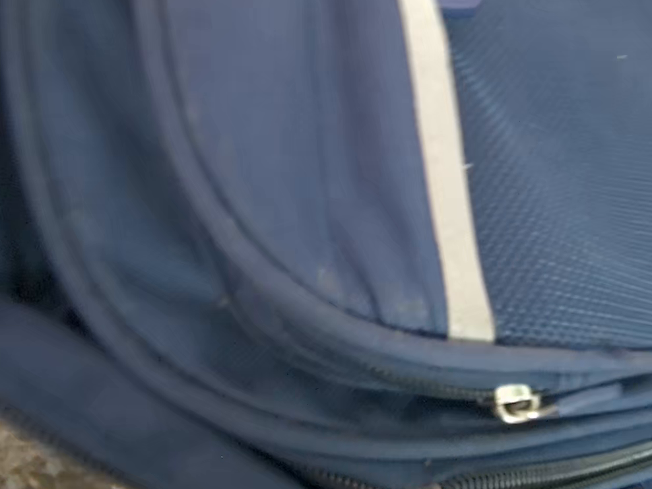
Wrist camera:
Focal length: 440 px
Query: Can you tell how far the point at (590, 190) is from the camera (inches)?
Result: 4.1 in, roughly.
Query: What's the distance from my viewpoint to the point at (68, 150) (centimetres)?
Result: Looks like 9.8 cm.
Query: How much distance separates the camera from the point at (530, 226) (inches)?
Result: 3.6 in or so.
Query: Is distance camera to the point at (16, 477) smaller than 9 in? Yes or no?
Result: yes
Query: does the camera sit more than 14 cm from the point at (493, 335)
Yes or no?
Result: no
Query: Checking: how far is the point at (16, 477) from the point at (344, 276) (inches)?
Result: ~5.9 in
